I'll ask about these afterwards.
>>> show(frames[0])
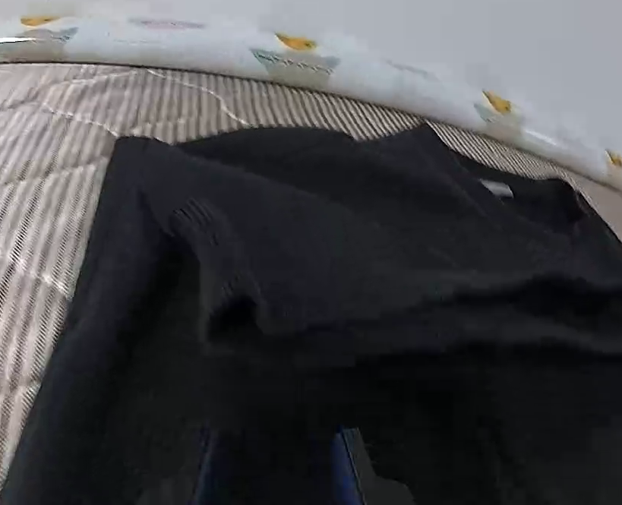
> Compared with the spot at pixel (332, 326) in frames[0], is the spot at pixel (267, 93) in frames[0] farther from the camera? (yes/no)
yes
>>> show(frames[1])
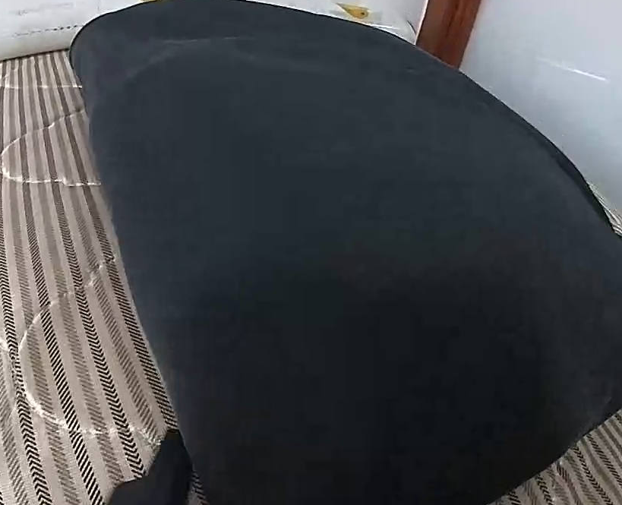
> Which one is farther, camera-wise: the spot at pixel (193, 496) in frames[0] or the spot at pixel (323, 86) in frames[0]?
the spot at pixel (323, 86) in frames[0]
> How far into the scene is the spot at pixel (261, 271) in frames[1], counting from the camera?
10 cm
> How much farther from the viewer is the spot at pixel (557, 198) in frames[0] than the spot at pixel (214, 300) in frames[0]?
25 cm
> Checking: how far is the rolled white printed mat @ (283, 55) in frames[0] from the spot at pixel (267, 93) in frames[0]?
4 cm
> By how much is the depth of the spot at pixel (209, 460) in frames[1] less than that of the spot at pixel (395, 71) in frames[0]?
37 cm
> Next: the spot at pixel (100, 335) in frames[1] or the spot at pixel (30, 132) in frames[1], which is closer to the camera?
the spot at pixel (100, 335) in frames[1]
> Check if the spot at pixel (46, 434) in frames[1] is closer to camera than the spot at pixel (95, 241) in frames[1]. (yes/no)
yes
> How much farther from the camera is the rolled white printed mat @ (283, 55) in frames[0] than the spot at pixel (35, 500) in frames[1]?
30 cm
